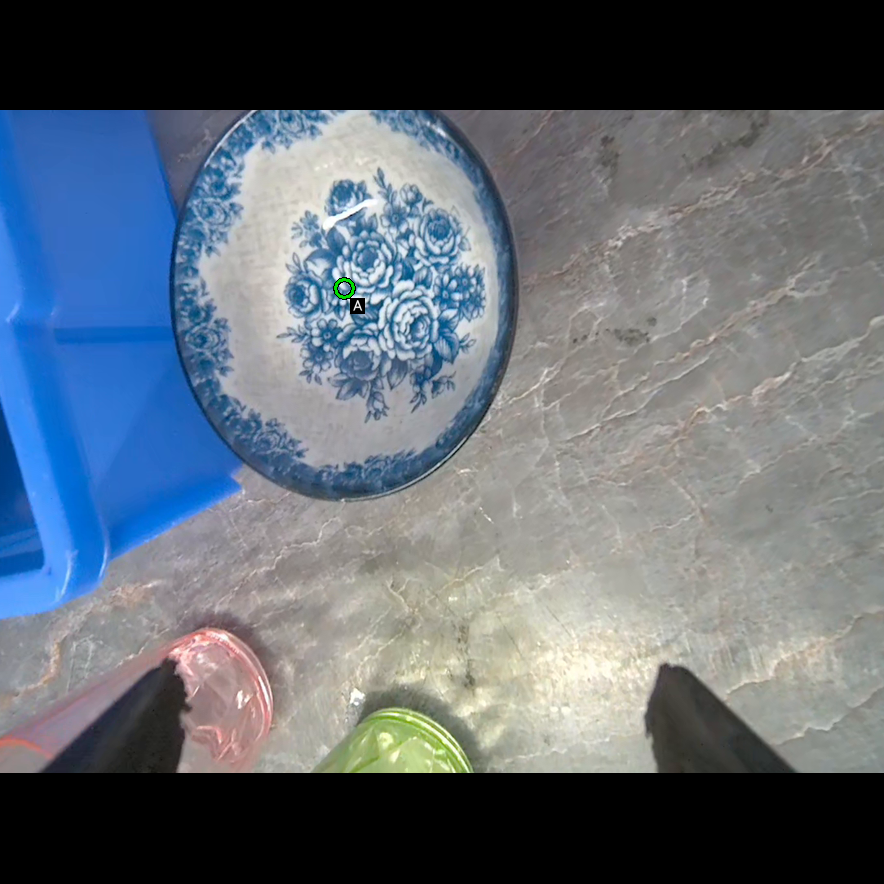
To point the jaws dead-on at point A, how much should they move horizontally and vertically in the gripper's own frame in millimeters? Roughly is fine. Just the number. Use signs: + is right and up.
(-25, 23)
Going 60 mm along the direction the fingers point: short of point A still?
Yes
